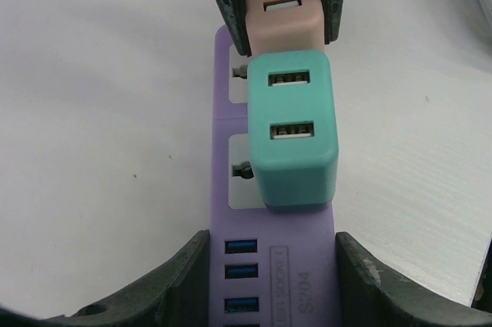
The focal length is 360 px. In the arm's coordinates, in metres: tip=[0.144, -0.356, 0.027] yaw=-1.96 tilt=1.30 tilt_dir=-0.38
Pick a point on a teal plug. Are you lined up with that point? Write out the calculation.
Teal plug: at (290, 129)
Going straight down, the gripper lands at: (277, 239)
Offset right in the image: about 0.008 m
Offset up in the image: about 0.015 m
Image right, in the arm's axes = (cos(yaw), sin(yaw)) = (cos(-1.96), sin(-1.96)) = (-0.379, -0.925)
Image up, in the arm's axes = (-sin(yaw), cos(yaw)) = (0.925, -0.379)
Move = offset right * image right + offset up * image up = 0.008 * (-0.379, -0.925) + 0.015 * (0.925, -0.379) = (0.011, -0.013) m
Target = tip + move = (0.144, -0.356) + (0.011, -0.013) = (0.155, -0.369) m
Distance to move = sqrt(0.011^2 + (-0.013)^2) = 0.017 m
Lined up (within 0.02 m)? 0.017 < 0.02, so yes
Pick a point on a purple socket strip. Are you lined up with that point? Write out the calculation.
Purple socket strip: at (273, 309)
Going straight down, the gripper lands at: (277, 239)
Offset right in the image: about 0.000 m
Offset up in the image: about -0.030 m
Image right, in the arm's axes = (cos(yaw), sin(yaw)) = (cos(-1.96), sin(-1.96)) = (-0.379, -0.925)
Image up, in the arm's axes = (-sin(yaw), cos(yaw)) = (0.925, -0.379)
Move = offset right * image right + offset up * image up = 0.000 * (-0.379, -0.925) + (-0.030) * (0.925, -0.379) = (-0.028, 0.011) m
Target = tip + move = (0.144, -0.356) + (-0.028, 0.011) = (0.116, -0.345) m
Distance to move = sqrt((-0.028)^2 + 0.011^2) = 0.030 m
Lined up (within 0.02 m)? 0.030 >= 0.02, so no
